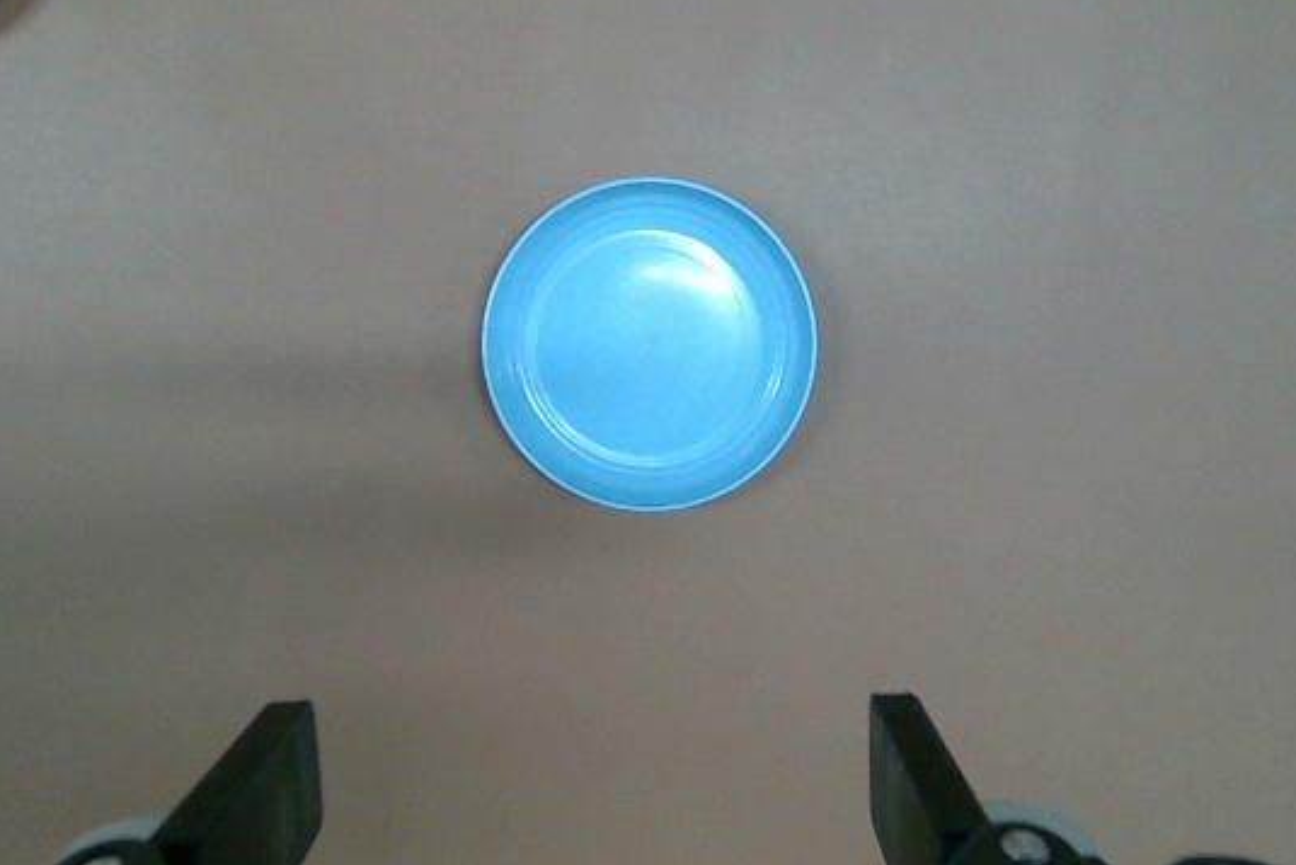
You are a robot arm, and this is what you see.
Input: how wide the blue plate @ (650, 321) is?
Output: 19.8 centimeters
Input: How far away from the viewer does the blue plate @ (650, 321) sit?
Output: 57.1 centimeters
